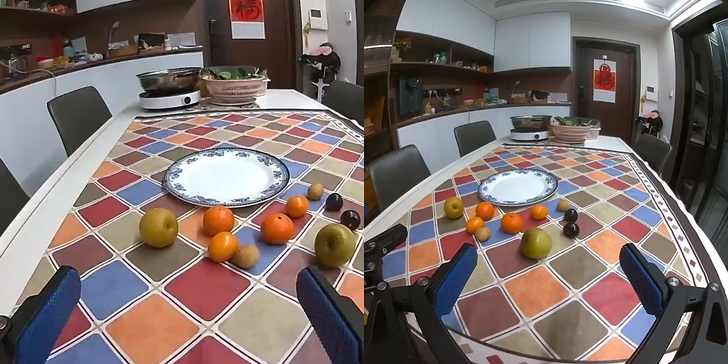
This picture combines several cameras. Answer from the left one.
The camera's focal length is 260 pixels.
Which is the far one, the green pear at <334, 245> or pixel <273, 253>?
Pixel <273, 253>, by depth.
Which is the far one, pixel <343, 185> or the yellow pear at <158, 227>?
Pixel <343, 185>, by depth.
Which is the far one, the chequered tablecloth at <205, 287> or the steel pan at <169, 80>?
The steel pan, by depth.
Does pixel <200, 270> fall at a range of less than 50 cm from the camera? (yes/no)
yes
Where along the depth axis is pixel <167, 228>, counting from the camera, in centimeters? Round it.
Its depth is about 30 cm.
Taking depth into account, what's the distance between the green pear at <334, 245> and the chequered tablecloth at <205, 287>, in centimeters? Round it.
Around 15 cm, point to point.
